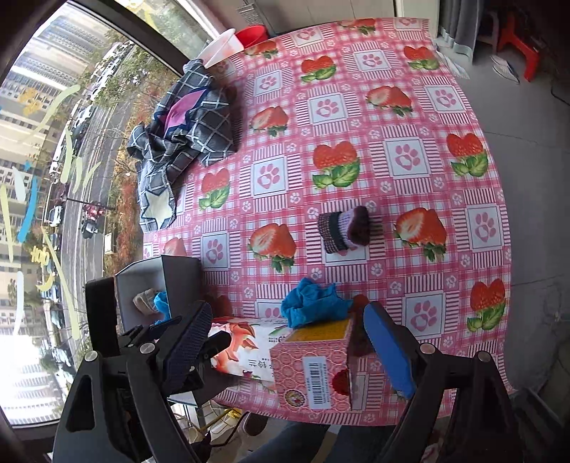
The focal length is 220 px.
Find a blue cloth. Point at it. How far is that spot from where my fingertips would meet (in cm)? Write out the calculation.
Where the fingertips would meet: pixel (289, 304), depth ≈ 12.9 cm
Blue cloth: pixel (307, 304), depth ≈ 26.2 cm
Ahead = object depth − fingertip depth = 26.2 − 12.9 = 13.3 cm
Right of the fingertips ≈ 2.4 cm
Down from the fingertips ≈ 3.9 cm
Straight-line distance = √(ahead² + right² + down²) = √(13.3² + 2.4² + 3.9²) = 14.1 cm
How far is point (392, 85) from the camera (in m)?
0.310
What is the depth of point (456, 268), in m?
0.261
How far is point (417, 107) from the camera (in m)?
0.293
